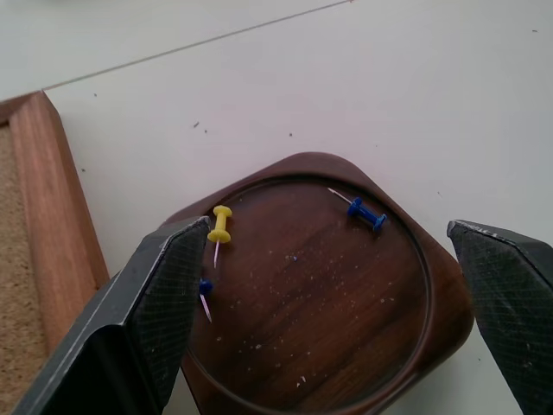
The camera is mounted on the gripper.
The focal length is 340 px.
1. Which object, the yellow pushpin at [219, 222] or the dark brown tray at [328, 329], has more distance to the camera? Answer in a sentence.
My answer is the yellow pushpin.
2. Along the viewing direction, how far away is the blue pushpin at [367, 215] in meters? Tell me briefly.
Roughly 0.131 m.
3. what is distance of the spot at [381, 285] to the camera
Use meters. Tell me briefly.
Roughly 0.117 m.
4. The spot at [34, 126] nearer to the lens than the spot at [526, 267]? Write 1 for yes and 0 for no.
0
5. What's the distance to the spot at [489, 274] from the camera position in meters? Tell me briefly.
Estimated at 0.081 m.
